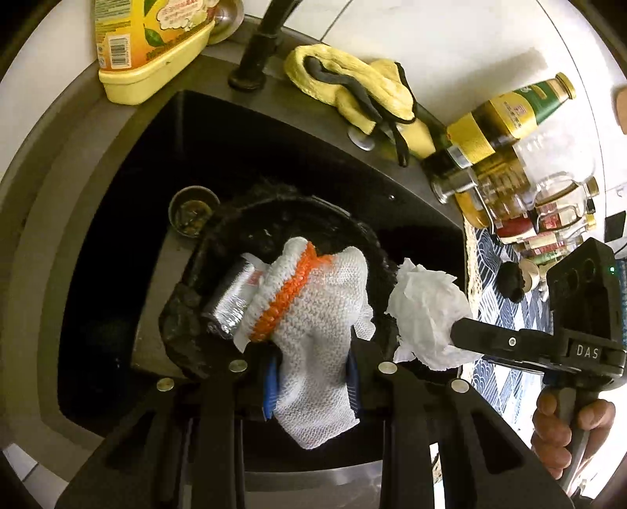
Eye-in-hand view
silver foil wrapper in view:
yes
estimated 3D distance, the point at (234, 291) to the point at (497, 338):
24.8 centimetres
direct distance the point at (237, 103)–the point at (341, 60):
12.6 centimetres
